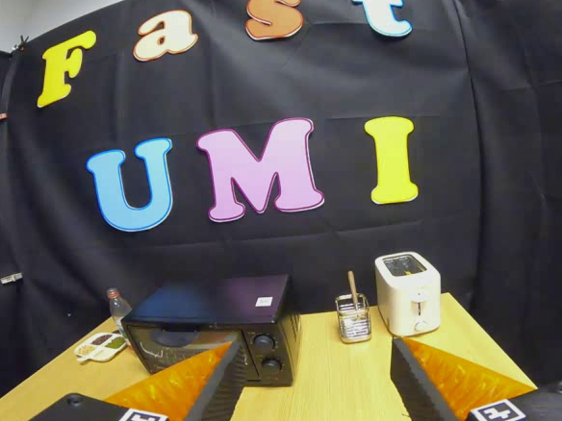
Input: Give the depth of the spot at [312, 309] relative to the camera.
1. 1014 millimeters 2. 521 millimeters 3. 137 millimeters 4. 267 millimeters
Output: 1
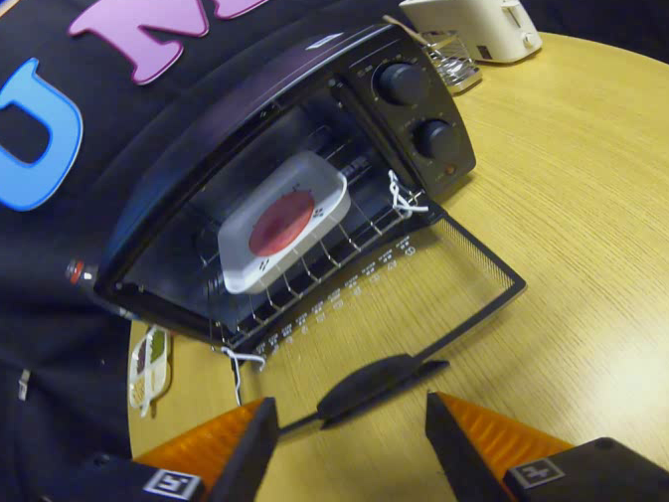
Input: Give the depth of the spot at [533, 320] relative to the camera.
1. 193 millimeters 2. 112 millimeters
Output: 1
